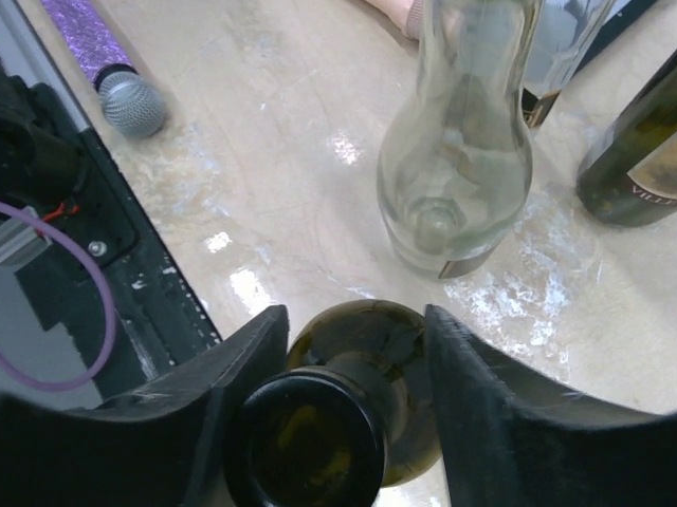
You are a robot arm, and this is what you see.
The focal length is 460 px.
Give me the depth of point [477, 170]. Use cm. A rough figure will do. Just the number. 18
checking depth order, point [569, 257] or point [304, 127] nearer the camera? point [569, 257]
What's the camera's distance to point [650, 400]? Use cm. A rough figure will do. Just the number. 32
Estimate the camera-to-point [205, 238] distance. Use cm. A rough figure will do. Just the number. 41
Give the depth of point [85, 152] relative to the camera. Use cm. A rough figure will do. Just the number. 43
